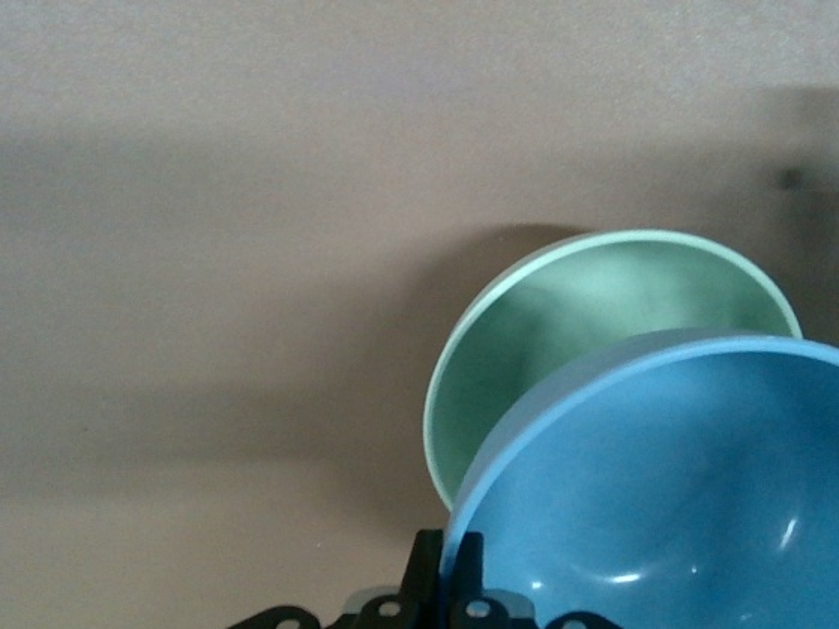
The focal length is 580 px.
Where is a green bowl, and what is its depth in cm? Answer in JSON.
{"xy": [601, 309], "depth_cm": 22.1}
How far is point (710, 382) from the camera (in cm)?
16.7
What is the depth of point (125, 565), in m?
0.272
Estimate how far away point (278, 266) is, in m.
0.220
